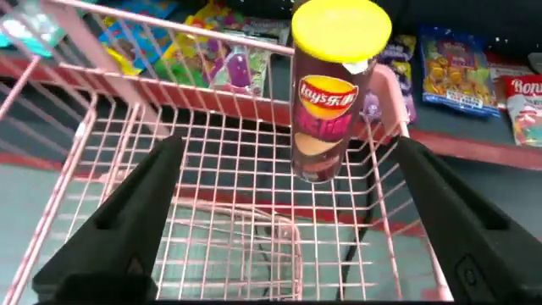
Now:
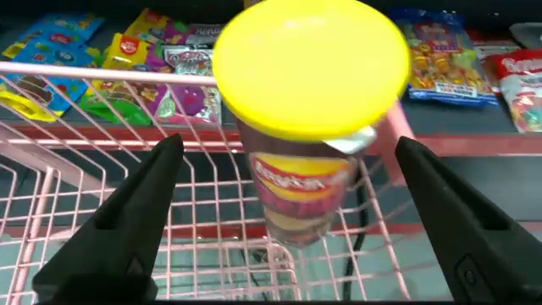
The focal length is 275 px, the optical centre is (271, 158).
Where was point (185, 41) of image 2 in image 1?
[241, 29]
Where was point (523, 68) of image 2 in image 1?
[530, 89]
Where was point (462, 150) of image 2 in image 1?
[463, 152]
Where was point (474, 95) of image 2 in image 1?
[480, 106]
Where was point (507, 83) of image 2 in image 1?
[513, 101]
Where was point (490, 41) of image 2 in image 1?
[507, 64]
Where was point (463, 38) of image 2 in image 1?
[481, 58]
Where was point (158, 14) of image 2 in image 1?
[222, 5]
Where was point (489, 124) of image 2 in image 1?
[491, 133]
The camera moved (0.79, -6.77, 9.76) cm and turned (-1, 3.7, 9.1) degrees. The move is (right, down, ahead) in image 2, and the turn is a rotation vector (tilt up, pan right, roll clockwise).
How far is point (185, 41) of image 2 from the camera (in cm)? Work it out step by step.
Same point in image 1: (241, 29)
Lens distortion: small
With the camera's turn undone = (241, 29) rotated by (1, -3.7, -9.1) degrees = (202, 30)
Disparity in x = 202 − 185 = 17 px
Pixels from centre = 202 − 271 = -69 px
Depth = (focal length × move right − pixels from centre × move ahead) / disparity = (275 × 0.79 − (-69) × 9.76) / 17 = (217.25 − (-673.44)) / 17 = 890.69 / 17 = 52.4 cm
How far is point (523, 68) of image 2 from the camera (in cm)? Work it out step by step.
Same point in image 1: (530, 89)
Lens distortion: small
With the camera's turn undone = (530, 89) rotated by (1, -3.7, -9.1) degrees = (486, 51)
Disparity in x = 486 − 523 = -37 px
Pixels from centre = 486 − 271 = 215 px
Depth = (focal length × move right − pixels from centre × move ahead) / disparity = (275 × 0.79 − 215 × 9.76) / (-37) = (217.25 − 2098.4) / (-37) = -1881.15 / (-37) = 50.8 cm
